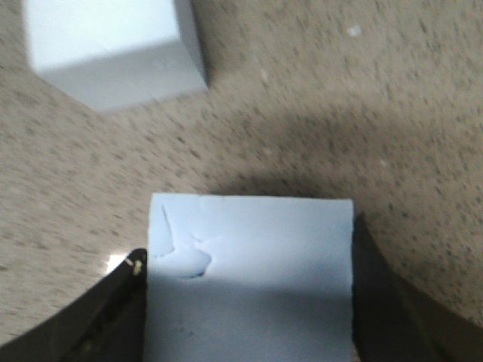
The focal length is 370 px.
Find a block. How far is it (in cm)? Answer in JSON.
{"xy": [250, 273], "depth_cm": 10.7}
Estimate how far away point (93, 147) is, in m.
0.20
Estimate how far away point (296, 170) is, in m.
0.19
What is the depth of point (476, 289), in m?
0.17
